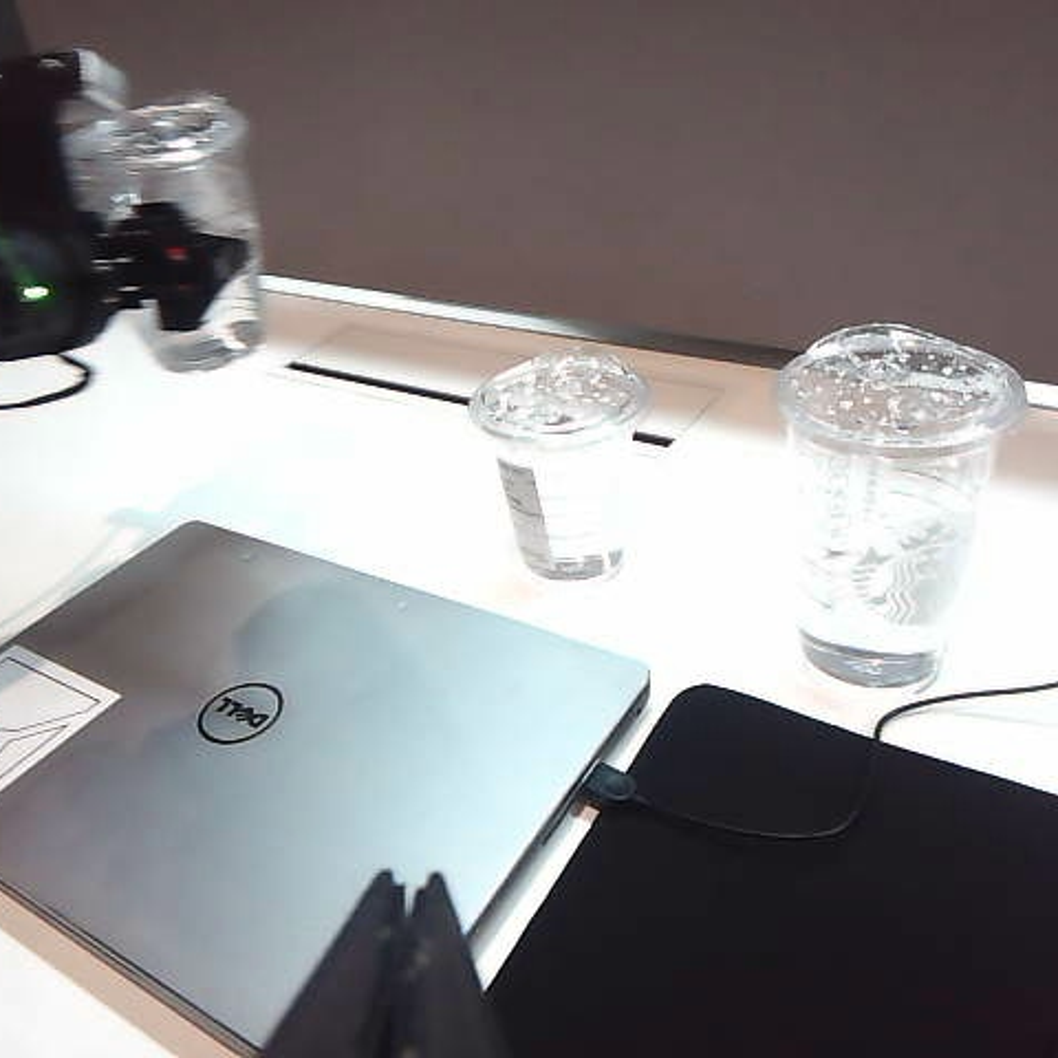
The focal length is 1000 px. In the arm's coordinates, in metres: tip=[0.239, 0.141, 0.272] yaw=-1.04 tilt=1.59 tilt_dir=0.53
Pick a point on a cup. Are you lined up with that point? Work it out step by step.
Cup: at (895, 408)
Going straight down, the gripper lands: below the image
Gap right in the image ≈ 0.148 m
Gap up in the image ≈ 0.306 m
Image right, in the arm's axes = (cos(yaw), sin(yaw)) = (cos(-1.04), sin(-1.04)) = (0.506, -0.862)
Image up, in the arm's axes = (-sin(yaw), cos(yaw)) = (0.862, 0.506)
Move = gap right × image right + gap up × image up = 0.148 × (0.506, -0.862) + 0.306 × (0.862, 0.506) = (0.339, 0.027) m
Target = tip + move = (0.239, 0.141) + (0.339, 0.027) = (0.578, 0.168) m
Distance to move = √(0.339² + 0.027²) = 0.340 m
Lined up (within 0.02 m)? 0.340 ≥ 0.02, so no
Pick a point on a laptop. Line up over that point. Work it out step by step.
Laptop: at (247, 726)
Going straight down, the gripper lands: below the image
Gap right in the image ≈ -0.138 m
Gap up in the image ≈ 0.290 m
Image right, in the arm's axes = (cos(yaw), sin(yaw)) = (cos(-1.04), sin(-1.04)) = (0.506, -0.862)
Image up, in the arm's axes = (-sin(yaw), cos(yaw)) = (0.862, 0.506)
Move = gap right × image right + gap up × image up = -0.138 × (0.506, -0.862) + 0.290 × (0.862, 0.506) = (0.180, 0.266) m
Target = tip + move = (0.239, 0.141) + (0.180, 0.266) = (0.419, 0.407) m
Distance to move = √(0.180² + 0.266²) = 0.321 m
Lined up to begin with (within 0.02 m)? 0.321 ≥ 0.02, so no
